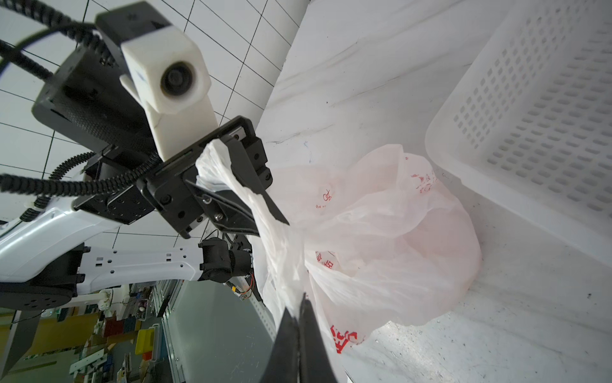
[request] Check the photo: how much farther is the spot at pixel (527,323) than the spot at pixel (164,135), in cm? A rough figure will do.
[reply] ~8 centimetres
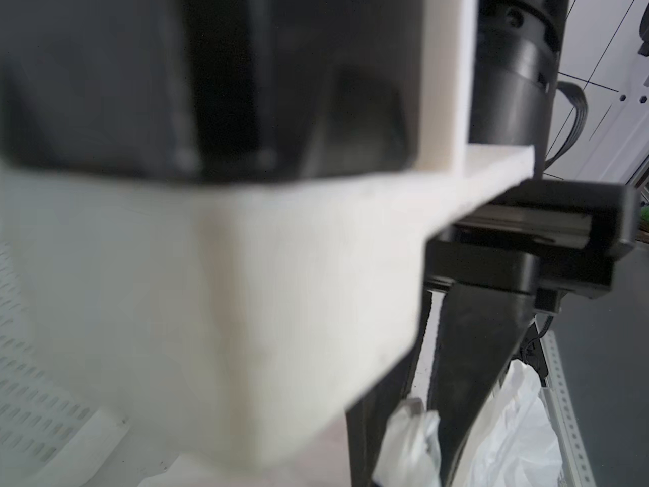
[request] Check the photo: how much farther is the spot at pixel (635,428) than the spot at pixel (526,306), in cm? A rough figure will do.
[reply] ~27 centimetres
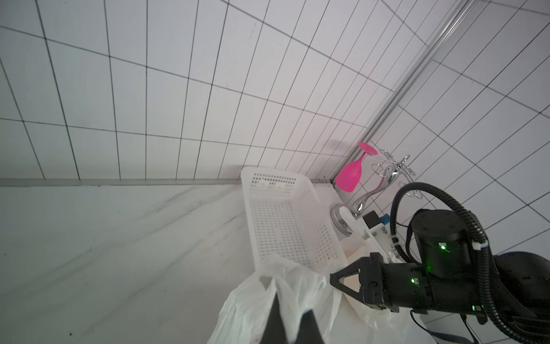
[request] Check the photo: how much farther is the spot at pixel (241,202) than the spot at pixel (76,268), in cm? A rough figure will do.
[reply] ~27 centimetres
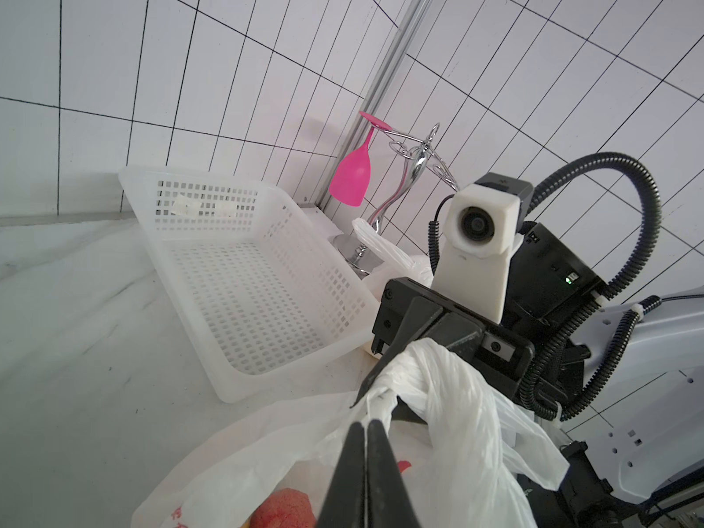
[request] Check the photo: how much farther is the spot at pixel (27,244) than the spot at pixel (396,347), in cm? A rough figure will do.
[reply] ~20 centimetres
